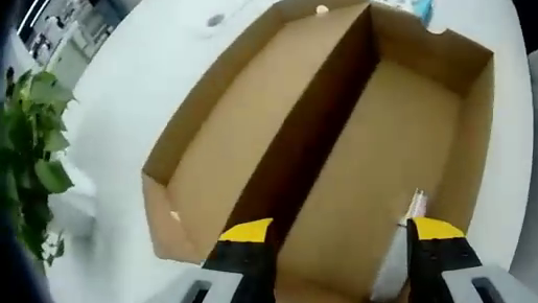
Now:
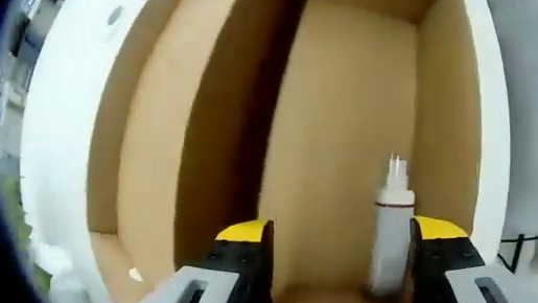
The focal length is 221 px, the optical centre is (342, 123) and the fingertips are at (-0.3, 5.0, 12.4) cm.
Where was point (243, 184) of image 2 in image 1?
[290, 191]
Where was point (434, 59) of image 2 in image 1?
[466, 122]
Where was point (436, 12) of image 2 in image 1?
[475, 85]
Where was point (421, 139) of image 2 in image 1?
[444, 183]
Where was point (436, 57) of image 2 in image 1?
[467, 121]
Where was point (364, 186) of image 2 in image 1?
[390, 209]
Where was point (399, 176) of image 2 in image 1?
[419, 206]
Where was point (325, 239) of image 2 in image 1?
[347, 246]
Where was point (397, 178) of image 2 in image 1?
[417, 207]
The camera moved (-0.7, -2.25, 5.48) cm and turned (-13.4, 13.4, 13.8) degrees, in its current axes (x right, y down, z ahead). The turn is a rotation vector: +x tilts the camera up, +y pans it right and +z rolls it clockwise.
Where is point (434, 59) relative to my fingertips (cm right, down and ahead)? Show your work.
In image 1: (466, 122)
Lens distortion: too large to triangulate
Estimated depth ≈ 17.4 cm
Right of the camera ≈ 7.9 cm
Down from the camera ≈ -5.6 cm
Offset = (right, down, depth) - fingertips = (7.9, -5.6, 17.4) - (-0.3, 5.0, 12.4) = (8.2, -10.6, 5.0) cm
Would closing now pinch that exact spot? no
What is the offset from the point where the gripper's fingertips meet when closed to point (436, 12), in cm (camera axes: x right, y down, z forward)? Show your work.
In image 1: (475, 85)
Lens distortion: too large to triangulate
Estimated depth ≈ 17.7 cm
Right of the camera ≈ 8.9 cm
Down from the camera ≈ -10.6 cm
Offset = (right, down, depth) - fingertips = (8.9, -10.6, 17.7) - (-0.3, 5.0, 12.4) = (9.2, -15.6, 5.3) cm
Would closing now pinch that exact spot? no
